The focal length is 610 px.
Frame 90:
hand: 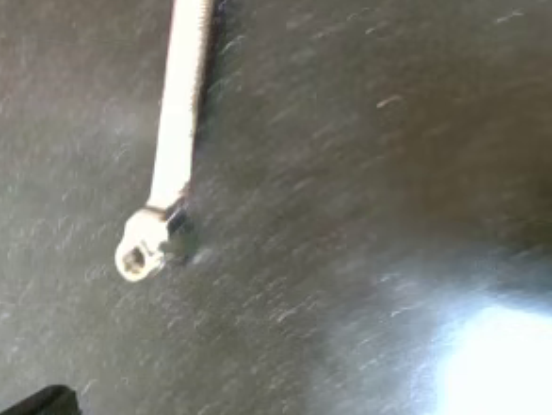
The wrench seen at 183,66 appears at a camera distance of 0.255 metres.
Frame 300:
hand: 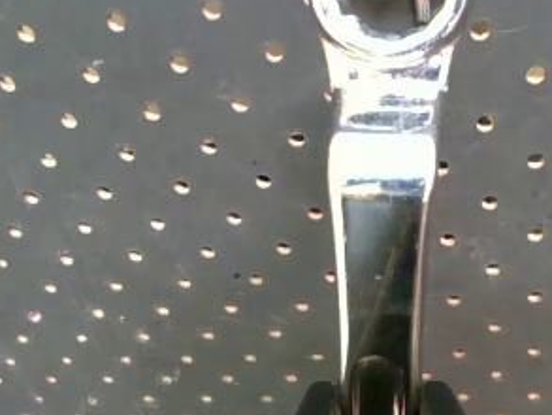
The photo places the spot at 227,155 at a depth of 0.180 metres.
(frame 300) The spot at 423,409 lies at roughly 0.084 metres from the camera.
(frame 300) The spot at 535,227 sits 0.171 metres from the camera.
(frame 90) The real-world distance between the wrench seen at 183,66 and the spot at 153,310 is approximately 0.104 metres.
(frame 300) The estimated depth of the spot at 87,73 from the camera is 0.175 metres.
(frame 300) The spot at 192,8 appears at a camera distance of 0.155 metres.
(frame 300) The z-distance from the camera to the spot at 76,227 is 0.211 metres.
